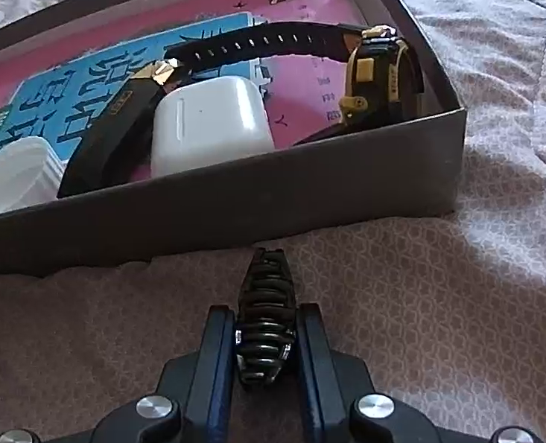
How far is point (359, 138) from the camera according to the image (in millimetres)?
121

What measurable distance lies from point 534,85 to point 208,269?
0.17 metres

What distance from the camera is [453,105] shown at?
0.416 ft

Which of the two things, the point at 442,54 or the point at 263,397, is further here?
the point at 442,54

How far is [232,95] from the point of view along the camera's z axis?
0.17 meters

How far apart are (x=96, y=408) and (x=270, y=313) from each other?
0.219ft

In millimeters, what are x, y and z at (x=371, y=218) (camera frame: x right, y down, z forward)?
(32, -1, 146)

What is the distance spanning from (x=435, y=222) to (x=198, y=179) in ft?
0.24

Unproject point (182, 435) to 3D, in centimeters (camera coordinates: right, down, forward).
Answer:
(-1.6, 3.9, 7.6)

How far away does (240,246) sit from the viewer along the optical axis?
0.15m

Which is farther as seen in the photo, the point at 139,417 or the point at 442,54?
the point at 442,54

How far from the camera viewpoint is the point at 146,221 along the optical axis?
143 millimetres

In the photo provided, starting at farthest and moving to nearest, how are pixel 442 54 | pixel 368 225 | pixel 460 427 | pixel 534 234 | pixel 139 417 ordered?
pixel 442 54 > pixel 368 225 > pixel 534 234 > pixel 460 427 > pixel 139 417

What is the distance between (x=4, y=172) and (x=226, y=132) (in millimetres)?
109

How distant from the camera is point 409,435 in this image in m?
0.07

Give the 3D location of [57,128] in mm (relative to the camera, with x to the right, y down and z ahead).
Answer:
(-114, -48, 220)

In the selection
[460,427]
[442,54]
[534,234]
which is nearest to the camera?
[460,427]

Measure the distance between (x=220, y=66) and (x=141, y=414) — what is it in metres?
0.18

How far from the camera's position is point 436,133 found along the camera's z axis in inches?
4.82

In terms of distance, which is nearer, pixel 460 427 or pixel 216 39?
pixel 460 427

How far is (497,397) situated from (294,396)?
0.05m

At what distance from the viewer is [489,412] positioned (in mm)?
97

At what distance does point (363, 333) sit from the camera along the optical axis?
0.13 meters
